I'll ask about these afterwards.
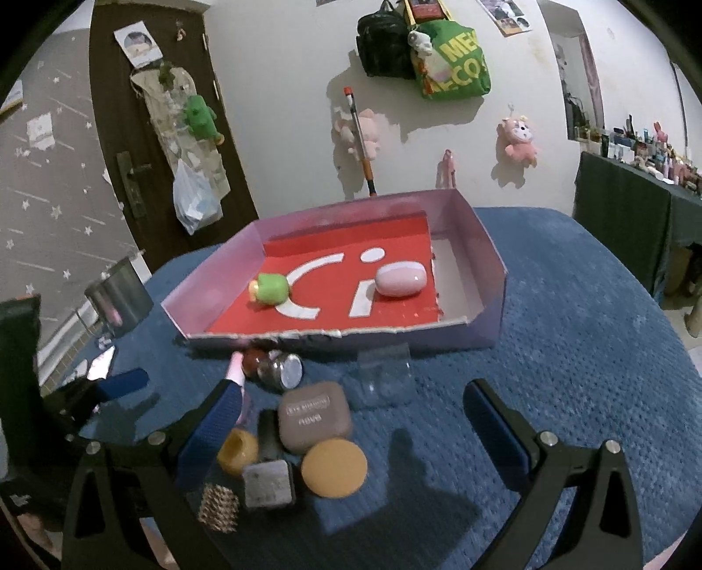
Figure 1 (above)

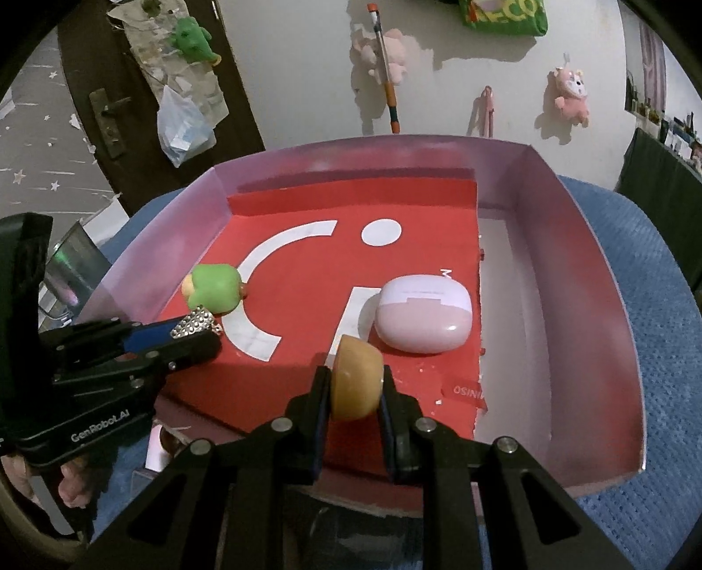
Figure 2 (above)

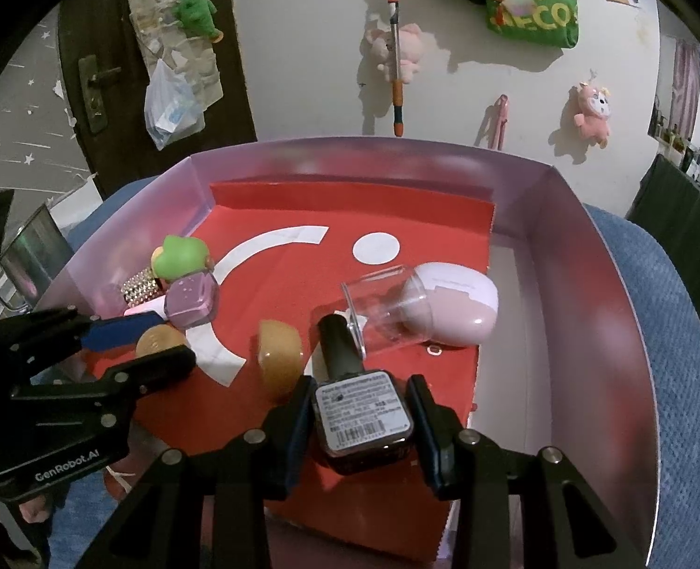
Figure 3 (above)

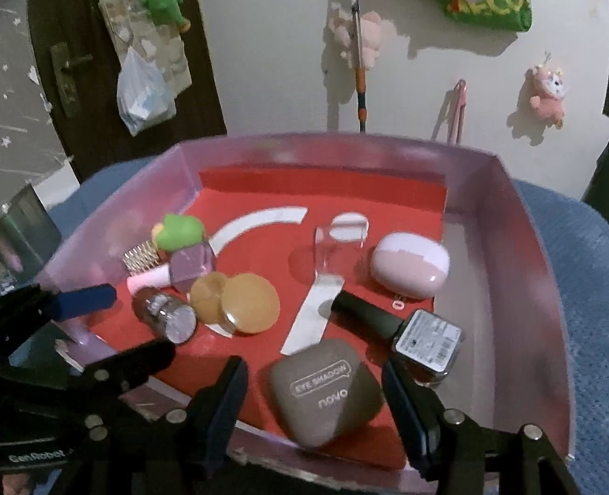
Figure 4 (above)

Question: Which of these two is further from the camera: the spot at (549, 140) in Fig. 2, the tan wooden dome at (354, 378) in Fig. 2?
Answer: The spot at (549, 140) in Fig. 2

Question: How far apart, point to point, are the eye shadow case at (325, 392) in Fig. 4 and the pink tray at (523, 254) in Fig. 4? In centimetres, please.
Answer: 13.3 cm

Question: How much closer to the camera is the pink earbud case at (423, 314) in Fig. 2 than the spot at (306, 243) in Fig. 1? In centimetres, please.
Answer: 26.8 cm

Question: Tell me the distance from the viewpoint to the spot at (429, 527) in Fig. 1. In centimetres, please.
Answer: 10.2 cm

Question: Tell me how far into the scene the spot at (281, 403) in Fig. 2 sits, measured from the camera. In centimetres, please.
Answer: 13.5 cm

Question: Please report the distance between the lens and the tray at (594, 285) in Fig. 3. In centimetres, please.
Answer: 9.5 cm

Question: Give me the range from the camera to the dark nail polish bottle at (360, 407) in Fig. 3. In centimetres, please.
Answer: 9.4 cm

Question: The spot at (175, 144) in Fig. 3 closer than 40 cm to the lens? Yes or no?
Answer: No

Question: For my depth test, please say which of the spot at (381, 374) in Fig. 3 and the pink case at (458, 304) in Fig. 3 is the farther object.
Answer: The pink case at (458, 304) in Fig. 3

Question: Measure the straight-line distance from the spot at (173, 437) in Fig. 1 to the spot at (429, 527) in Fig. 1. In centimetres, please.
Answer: 12.9 cm

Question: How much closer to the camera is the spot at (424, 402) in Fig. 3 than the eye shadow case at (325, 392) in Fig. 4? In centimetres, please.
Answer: 2.8 cm

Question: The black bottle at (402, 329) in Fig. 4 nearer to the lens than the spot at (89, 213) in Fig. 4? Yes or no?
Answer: Yes

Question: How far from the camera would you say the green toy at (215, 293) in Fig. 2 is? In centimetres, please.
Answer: 17.5 cm

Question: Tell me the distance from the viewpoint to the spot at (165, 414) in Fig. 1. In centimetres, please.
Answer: 20.1 cm

